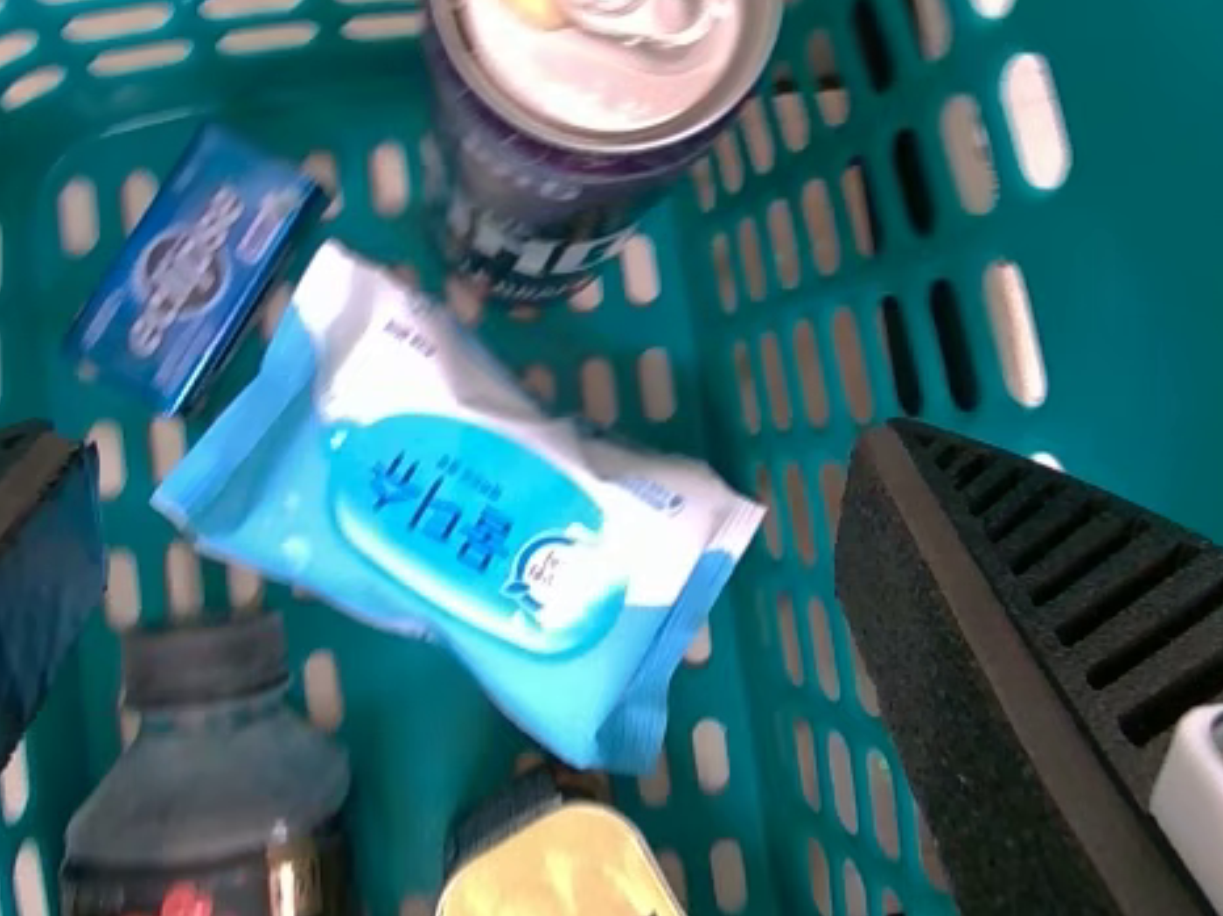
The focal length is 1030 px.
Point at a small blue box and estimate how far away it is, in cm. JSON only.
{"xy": [192, 266], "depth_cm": 27.6}
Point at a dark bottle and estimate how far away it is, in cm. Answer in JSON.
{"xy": [213, 849], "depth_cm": 22.6}
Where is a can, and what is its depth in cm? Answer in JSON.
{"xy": [594, 35], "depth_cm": 16.1}
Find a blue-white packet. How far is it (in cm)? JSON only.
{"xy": [489, 507], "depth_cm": 24.4}
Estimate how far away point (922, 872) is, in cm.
22.4
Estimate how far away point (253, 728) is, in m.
0.248
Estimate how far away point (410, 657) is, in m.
0.296
